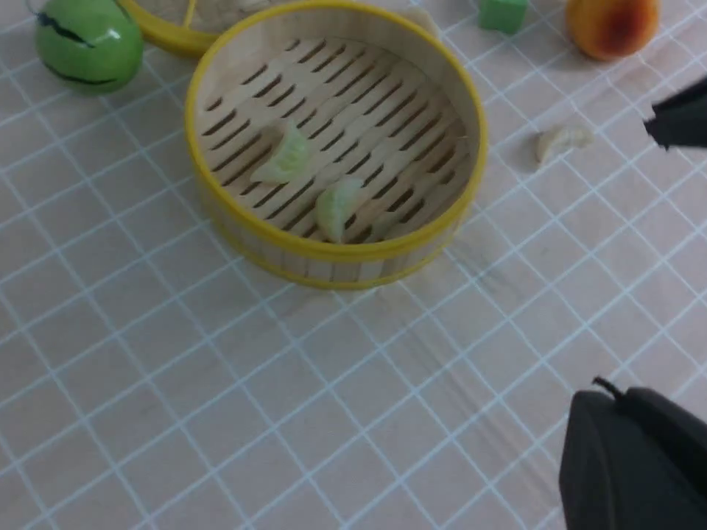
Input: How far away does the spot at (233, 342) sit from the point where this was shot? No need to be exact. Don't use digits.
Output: forty-eight centimetres
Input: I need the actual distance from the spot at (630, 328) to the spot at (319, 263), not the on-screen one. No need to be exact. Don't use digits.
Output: twenty-six centimetres
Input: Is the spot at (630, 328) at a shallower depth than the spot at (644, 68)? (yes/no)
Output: yes
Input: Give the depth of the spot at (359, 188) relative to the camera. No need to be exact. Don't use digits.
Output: fifty centimetres
